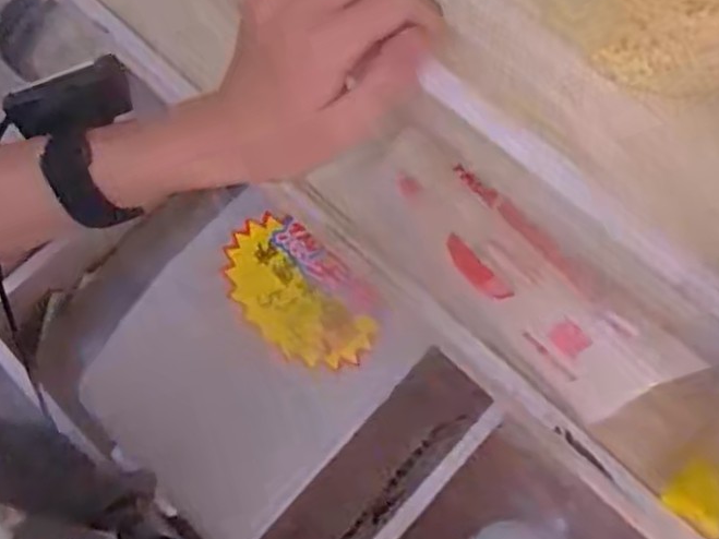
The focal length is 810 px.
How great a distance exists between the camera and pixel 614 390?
58.9 centimetres

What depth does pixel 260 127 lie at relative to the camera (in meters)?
0.398

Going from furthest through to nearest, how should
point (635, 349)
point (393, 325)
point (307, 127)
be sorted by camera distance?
point (393, 325), point (635, 349), point (307, 127)

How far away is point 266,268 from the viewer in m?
0.733

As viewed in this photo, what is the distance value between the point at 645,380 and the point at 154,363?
1.327 ft

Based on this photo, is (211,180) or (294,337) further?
(294,337)

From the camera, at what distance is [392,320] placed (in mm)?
716

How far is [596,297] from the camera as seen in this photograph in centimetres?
56.0

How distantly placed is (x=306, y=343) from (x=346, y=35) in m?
0.389

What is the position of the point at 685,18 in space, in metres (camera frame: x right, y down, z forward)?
(0.137, -0.108, 0.362)

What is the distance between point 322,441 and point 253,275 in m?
0.156

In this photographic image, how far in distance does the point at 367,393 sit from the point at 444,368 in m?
0.250

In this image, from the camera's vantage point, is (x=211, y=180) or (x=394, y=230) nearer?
(x=211, y=180)

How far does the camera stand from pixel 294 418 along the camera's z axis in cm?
73.6

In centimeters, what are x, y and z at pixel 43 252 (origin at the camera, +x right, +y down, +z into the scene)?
(-32.4, -1.6, 79.8)

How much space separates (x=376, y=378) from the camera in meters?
0.718

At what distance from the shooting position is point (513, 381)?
64.7cm

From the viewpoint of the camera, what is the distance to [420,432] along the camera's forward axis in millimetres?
933

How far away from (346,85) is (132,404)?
1.523 feet

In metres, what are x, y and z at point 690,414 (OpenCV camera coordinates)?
(0.230, 0.099, 0.635)

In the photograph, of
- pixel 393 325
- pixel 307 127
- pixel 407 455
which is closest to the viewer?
pixel 307 127

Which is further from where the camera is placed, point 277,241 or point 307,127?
point 277,241

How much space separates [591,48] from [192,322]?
1.460 feet
